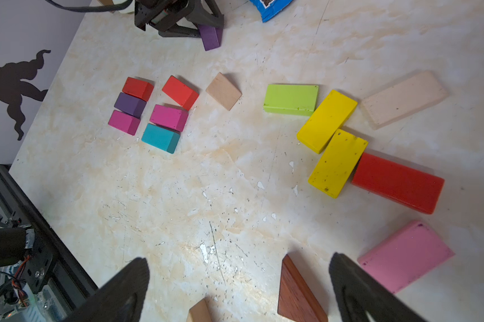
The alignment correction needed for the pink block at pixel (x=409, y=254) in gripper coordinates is 5.4 in to the right and 1.8 in down.
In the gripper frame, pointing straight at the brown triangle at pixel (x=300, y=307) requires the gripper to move down.
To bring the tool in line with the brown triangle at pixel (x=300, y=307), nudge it right.
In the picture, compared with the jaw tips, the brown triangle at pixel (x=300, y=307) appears lower.
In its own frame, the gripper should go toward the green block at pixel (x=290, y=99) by 2.4 in to the right and 1.8 in up.
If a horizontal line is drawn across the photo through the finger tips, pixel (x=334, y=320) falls below it.
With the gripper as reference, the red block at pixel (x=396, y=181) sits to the right.
